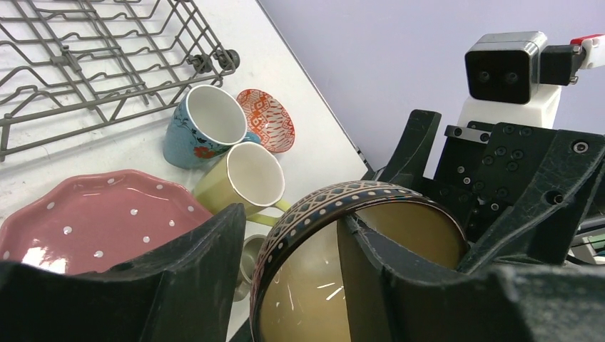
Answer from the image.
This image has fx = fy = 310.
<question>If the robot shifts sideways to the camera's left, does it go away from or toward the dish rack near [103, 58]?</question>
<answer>toward</answer>
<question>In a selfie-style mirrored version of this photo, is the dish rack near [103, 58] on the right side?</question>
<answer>yes</answer>
